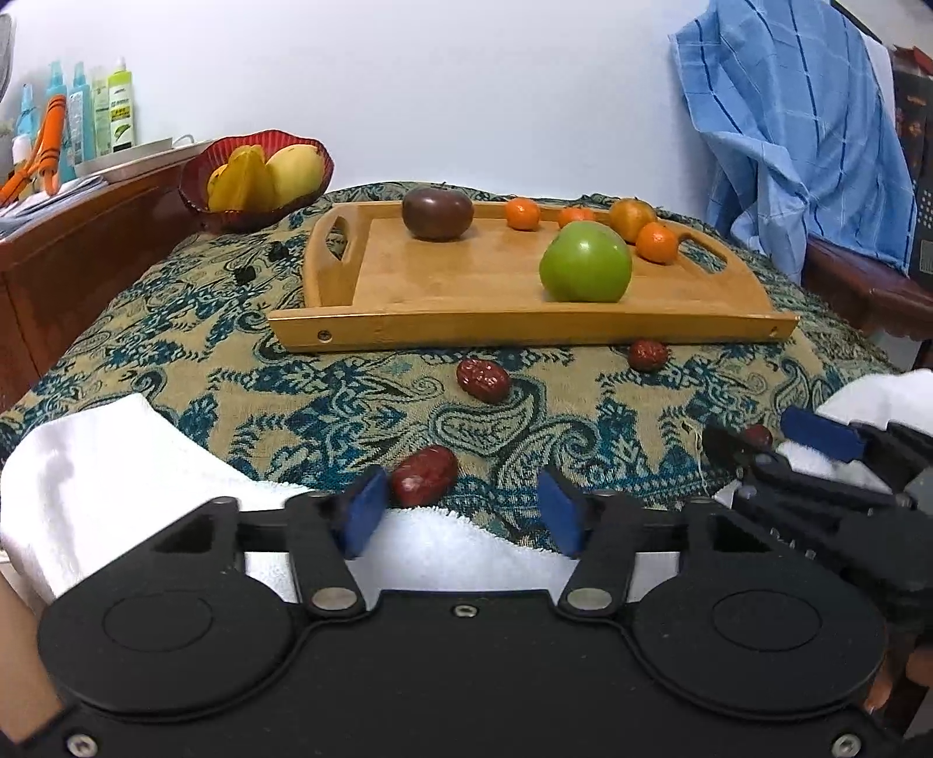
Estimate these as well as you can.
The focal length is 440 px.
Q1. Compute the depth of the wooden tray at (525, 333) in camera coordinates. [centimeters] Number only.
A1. 25.0

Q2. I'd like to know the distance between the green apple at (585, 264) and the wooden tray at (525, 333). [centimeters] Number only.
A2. 5.5

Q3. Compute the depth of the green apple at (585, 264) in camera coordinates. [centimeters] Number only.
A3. 24.8

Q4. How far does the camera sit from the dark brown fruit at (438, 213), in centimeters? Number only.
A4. 36.0

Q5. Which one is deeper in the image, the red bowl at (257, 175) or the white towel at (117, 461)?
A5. red bowl

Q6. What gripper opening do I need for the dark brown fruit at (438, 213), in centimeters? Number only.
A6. 6.5

